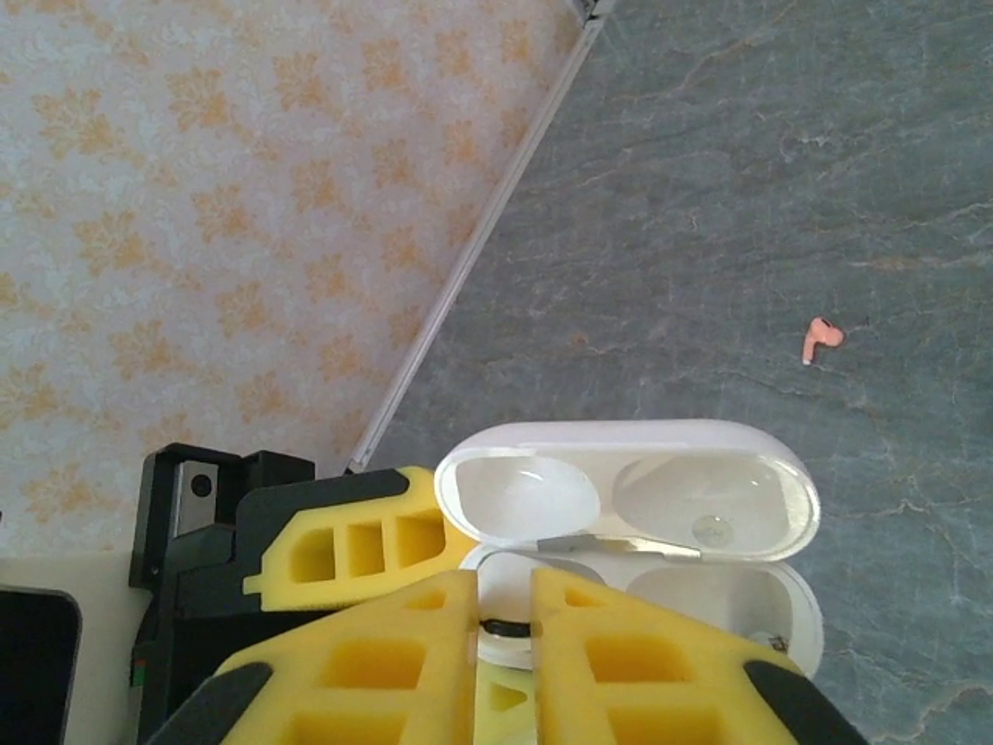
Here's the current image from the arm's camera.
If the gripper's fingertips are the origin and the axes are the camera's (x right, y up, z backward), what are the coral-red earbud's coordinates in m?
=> (0.213, 0.058, -0.313)
